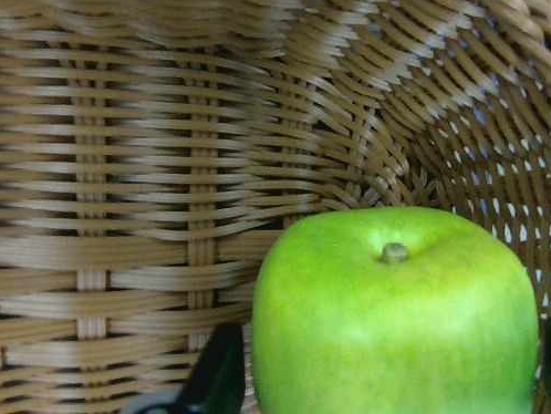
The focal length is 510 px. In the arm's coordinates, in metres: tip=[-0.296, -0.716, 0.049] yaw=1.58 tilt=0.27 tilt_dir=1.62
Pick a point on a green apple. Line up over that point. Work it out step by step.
Green apple: at (391, 309)
Spot straight below the gripper: (390, 333)
Offset right in the picture: about -0.011 m
Offset up in the picture: about 0.023 m
Picture right, in the arm's axes = (cos(yaw), sin(yaw)) = (cos(1.58), sin(1.58)) = (-0.009, 1.000)
Picture up, in the arm's axes = (-sin(yaw), cos(yaw)) = (-1.000, -0.009)
Move = offset right * picture right + offset up * picture up = -0.011 * (-0.009, 1.000) + 0.023 * (-1.000, -0.009) = (-0.023, -0.011) m
New position = tip + move = (-0.296, -0.716) + (-0.023, -0.011) = (-0.319, -0.727) m
Distance to move = sqrt((-0.023)^2 + (-0.011)^2) = 0.025 m
Already lined up (within 0.02 m)? 0.025 >= 0.02, so no
